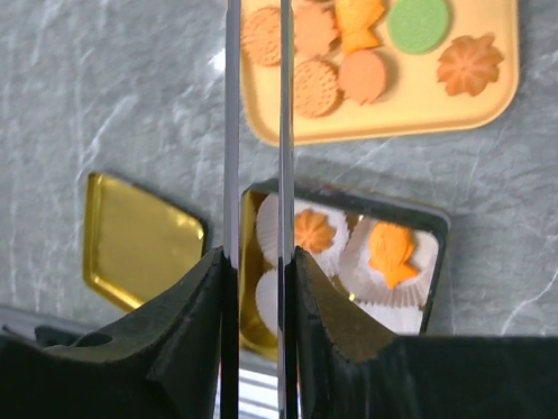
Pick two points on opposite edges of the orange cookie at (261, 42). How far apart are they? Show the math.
Real span ≈ 4.5 cm
Edge pixels: (261, 9), (261, 64)
Span in pixels = 64 − 9 = 55 px
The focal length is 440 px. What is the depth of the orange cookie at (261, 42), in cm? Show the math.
Distance from the camera = focal length × real span / span in pixels = 440 × 4.5 / 55 = 36.0 cm
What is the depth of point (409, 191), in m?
0.370
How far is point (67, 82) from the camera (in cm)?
52.2
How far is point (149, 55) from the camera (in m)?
0.455
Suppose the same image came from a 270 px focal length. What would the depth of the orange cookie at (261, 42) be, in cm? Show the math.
Distance from the camera = focal length × real span / span in pixels = 270 × 4.5 / 55 = 22.1 cm
